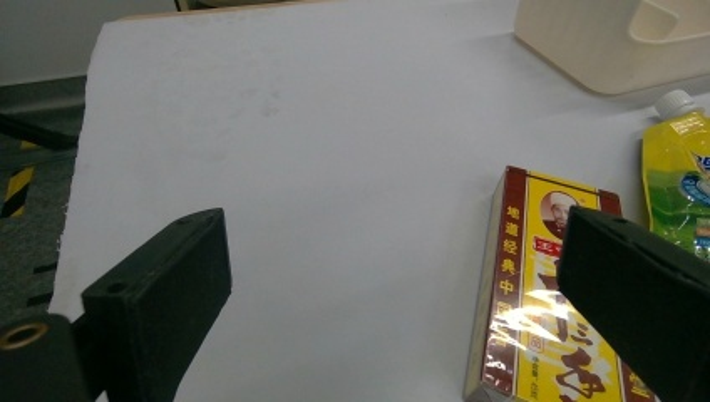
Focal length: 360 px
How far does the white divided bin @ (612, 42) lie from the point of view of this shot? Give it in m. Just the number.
0.262
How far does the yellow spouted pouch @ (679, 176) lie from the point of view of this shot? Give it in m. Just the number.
0.203
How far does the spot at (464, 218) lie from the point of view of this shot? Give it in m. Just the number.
0.202
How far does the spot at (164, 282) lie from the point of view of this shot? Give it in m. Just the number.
0.064
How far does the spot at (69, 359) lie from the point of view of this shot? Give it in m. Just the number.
0.049
